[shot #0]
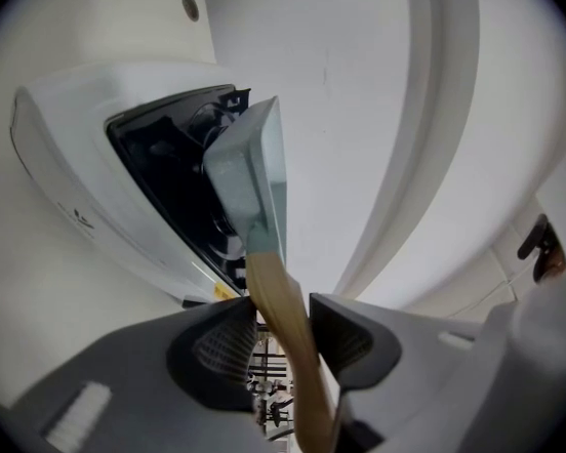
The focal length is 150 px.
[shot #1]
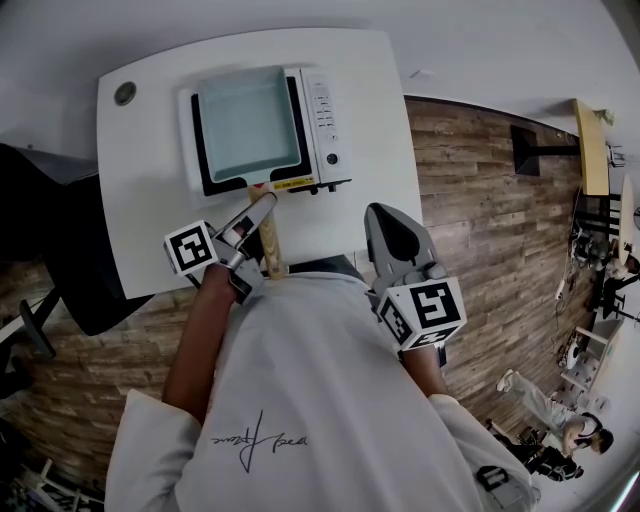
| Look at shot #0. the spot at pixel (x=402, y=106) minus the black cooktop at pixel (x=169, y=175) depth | 0.298 meters |
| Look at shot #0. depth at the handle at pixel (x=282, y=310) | 0.076 meters |
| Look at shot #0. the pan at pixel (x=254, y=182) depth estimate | 0.078 meters |
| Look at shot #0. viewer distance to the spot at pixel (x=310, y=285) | 1.467 meters |
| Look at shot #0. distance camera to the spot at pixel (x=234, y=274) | 0.164 meters |
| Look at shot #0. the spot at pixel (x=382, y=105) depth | 0.380 meters |
